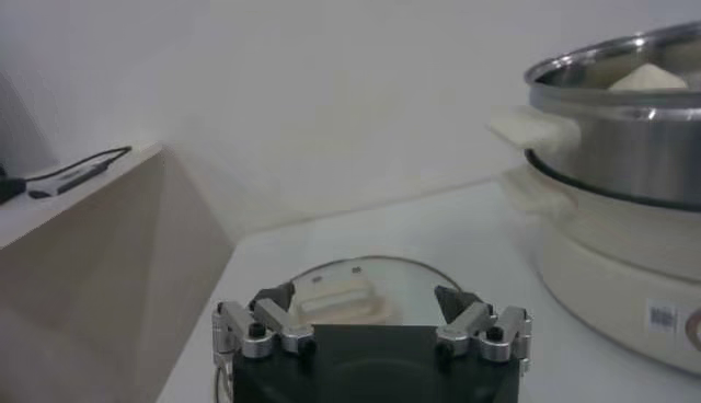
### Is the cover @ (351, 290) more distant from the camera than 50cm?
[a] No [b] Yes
[a] No

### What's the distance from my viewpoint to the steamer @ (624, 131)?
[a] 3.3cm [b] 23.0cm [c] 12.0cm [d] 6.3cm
[b] 23.0cm

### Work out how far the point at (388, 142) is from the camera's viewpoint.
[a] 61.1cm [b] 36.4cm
[a] 61.1cm

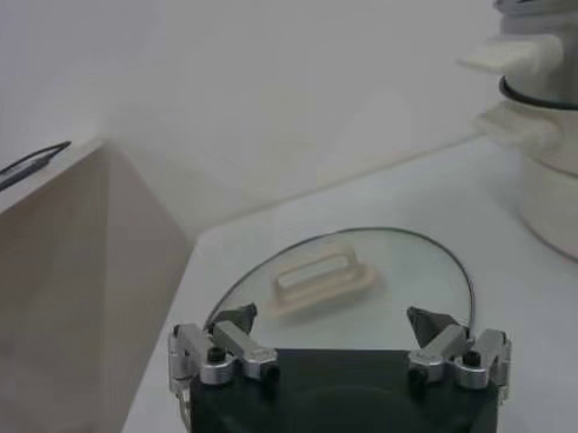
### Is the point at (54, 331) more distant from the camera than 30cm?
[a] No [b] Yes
[b] Yes

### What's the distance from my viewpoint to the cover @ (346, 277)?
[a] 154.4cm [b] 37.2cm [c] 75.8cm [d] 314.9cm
[b] 37.2cm

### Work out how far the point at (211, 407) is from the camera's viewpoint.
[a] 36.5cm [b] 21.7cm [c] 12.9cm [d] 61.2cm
[c] 12.9cm

